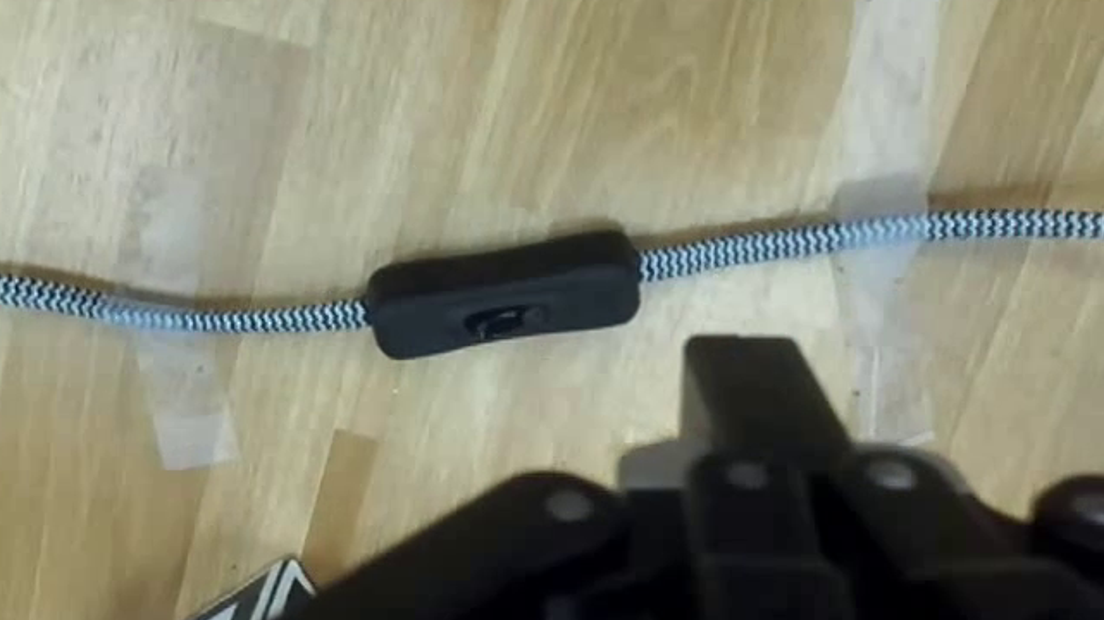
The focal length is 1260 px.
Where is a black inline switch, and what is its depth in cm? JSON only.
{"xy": [552, 286], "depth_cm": 26.3}
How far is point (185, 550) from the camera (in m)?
0.30
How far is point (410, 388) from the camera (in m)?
0.29
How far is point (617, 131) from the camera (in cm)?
27.6
